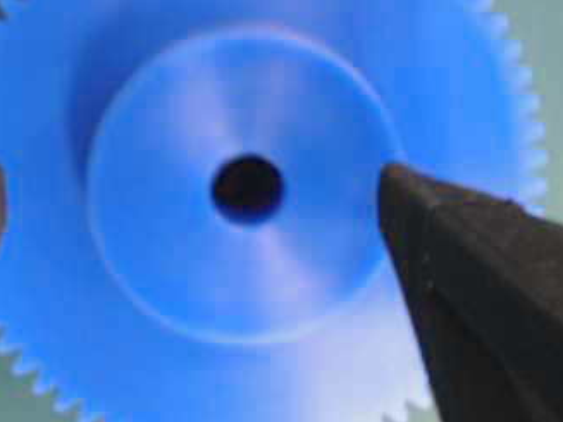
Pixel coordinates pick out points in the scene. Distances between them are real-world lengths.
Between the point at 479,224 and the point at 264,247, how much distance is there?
0.05 meters

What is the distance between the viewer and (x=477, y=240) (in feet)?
0.39

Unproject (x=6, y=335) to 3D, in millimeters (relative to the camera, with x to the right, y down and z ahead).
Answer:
(-45, 20, 178)

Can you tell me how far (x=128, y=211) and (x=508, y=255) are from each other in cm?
7.3

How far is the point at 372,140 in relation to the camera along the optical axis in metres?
0.17

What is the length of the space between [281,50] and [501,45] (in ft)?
0.12

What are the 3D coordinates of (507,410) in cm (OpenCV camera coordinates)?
(2.4, 2.1, 12.1)

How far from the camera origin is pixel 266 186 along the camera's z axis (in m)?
0.18

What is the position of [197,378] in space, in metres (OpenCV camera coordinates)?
(-0.014, 0.027, 0.179)

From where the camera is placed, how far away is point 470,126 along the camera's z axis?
7.03 inches

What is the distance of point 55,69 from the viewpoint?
17.1 cm

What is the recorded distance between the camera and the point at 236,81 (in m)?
0.17

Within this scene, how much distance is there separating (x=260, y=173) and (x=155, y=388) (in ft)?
0.13

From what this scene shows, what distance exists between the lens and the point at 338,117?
169mm

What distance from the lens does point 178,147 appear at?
0.17 metres

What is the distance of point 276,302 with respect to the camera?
6.67 inches
